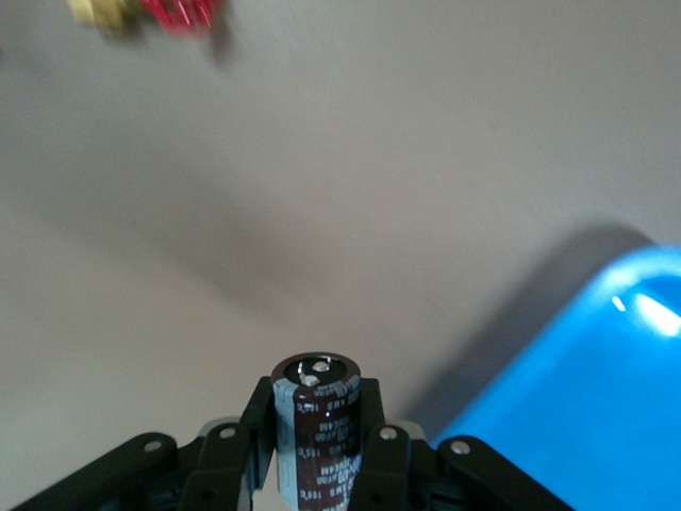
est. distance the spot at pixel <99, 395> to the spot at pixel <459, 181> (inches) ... 11.0
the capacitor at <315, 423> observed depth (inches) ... 5.0
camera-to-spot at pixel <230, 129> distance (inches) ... 9.1
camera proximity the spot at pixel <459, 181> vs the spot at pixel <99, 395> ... spot at pixel <459, 181>
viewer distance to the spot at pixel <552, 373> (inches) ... 9.7
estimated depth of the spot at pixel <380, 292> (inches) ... 9.8
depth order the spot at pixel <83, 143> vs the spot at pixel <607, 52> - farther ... spot at pixel <83, 143>
